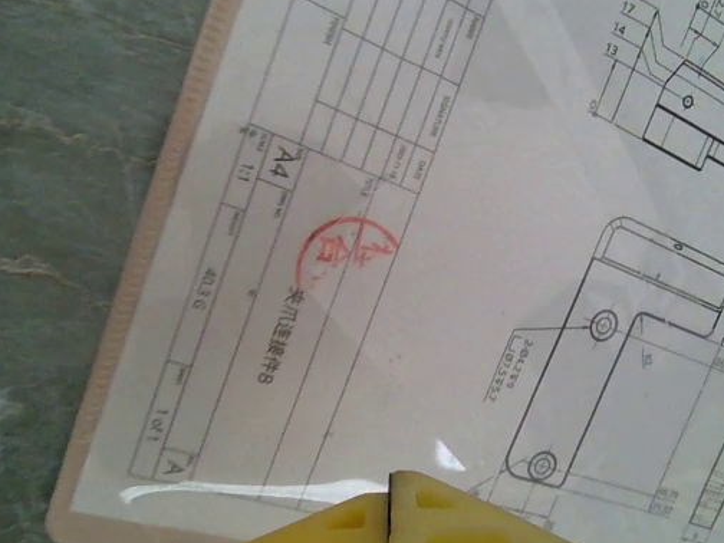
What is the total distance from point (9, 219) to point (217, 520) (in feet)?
0.254

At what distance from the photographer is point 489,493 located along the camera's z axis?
14.3 cm

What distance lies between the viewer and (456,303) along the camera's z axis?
0.433 feet

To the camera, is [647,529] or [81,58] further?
[647,529]

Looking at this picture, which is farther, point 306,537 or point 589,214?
point 589,214

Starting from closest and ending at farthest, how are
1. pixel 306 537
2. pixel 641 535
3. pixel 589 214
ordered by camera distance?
1. pixel 306 537
2. pixel 589 214
3. pixel 641 535

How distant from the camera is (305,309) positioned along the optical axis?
0.124 metres

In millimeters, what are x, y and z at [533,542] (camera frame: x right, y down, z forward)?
(20, 32, 65)

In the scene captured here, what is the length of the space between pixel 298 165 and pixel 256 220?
1.4 centimetres

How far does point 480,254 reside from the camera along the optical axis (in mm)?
131

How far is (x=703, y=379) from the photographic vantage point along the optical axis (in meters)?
0.152

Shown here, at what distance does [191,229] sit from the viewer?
11.6 cm

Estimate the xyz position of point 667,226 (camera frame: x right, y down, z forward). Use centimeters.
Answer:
(7.8, -1.2, 14.1)

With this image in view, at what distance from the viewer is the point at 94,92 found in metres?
0.109

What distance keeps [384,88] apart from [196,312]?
0.061m

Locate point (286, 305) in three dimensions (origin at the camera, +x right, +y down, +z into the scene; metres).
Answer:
(-0.016, 0.007, 0.123)

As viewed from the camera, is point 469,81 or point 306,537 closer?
point 306,537

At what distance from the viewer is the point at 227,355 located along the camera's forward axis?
122mm

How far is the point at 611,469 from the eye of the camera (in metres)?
0.150

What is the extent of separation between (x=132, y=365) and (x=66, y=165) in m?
0.041

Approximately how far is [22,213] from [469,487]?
0.118 meters

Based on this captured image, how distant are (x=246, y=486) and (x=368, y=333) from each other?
0.147 feet

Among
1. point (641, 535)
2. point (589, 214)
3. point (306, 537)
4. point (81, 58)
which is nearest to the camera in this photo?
point (306, 537)
